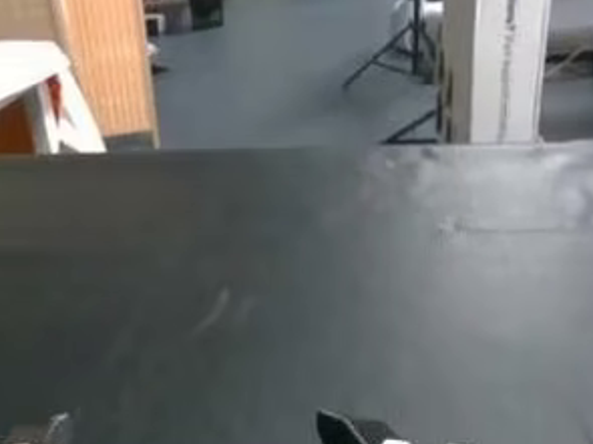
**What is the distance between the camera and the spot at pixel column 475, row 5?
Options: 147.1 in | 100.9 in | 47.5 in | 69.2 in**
47.5 in

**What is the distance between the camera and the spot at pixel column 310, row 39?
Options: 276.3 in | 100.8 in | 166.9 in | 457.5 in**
166.9 in

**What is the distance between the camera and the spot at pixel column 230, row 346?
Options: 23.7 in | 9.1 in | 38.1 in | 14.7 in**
14.7 in

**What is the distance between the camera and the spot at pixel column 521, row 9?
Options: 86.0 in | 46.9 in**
46.9 in

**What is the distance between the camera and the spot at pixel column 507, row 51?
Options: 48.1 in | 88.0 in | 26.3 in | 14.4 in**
48.1 in

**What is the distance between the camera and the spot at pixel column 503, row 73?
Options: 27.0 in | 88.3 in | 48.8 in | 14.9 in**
48.8 in

